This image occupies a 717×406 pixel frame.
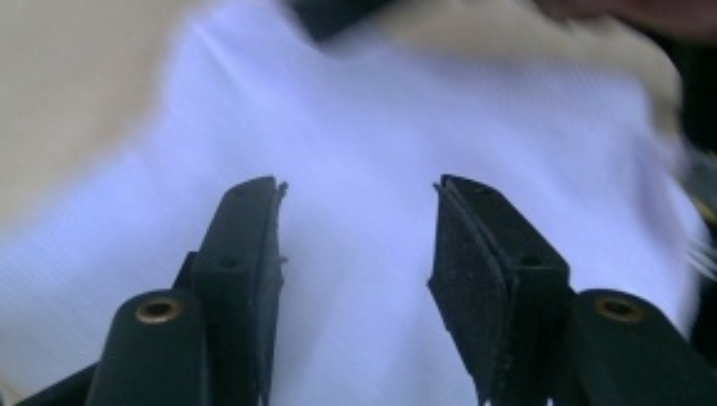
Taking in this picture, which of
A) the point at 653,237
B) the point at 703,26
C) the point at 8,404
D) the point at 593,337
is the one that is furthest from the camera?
the point at 653,237

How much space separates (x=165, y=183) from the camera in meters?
0.191

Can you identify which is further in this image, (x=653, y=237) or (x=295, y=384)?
(x=653, y=237)

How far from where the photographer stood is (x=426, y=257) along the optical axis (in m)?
0.211

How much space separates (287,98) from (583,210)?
0.465 ft

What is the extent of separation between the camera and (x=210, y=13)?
9.83 inches

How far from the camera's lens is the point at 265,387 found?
0.257ft

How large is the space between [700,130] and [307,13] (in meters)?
0.293

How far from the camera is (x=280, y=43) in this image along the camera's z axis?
0.253 metres

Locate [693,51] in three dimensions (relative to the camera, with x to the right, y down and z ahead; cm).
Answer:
(20.5, -9.4, 34.9)

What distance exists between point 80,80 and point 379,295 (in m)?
0.143

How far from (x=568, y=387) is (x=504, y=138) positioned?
20.5 centimetres

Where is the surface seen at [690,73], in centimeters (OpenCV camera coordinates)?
(20.4, -8.0, 35.0)

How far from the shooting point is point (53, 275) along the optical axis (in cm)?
15.9

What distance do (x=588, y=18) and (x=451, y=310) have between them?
0.172 meters

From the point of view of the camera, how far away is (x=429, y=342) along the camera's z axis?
19.1 cm

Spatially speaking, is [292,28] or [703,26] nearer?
[703,26]

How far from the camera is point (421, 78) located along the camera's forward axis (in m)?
0.273

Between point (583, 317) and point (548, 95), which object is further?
point (548, 95)

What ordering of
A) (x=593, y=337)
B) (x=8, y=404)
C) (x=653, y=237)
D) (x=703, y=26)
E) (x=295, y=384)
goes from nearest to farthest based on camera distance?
1. (x=593, y=337)
2. (x=8, y=404)
3. (x=295, y=384)
4. (x=703, y=26)
5. (x=653, y=237)

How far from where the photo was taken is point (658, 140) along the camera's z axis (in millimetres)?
301

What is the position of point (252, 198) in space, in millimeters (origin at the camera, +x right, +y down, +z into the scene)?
(-19, -1, 96)

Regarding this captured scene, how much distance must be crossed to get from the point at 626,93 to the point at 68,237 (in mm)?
296
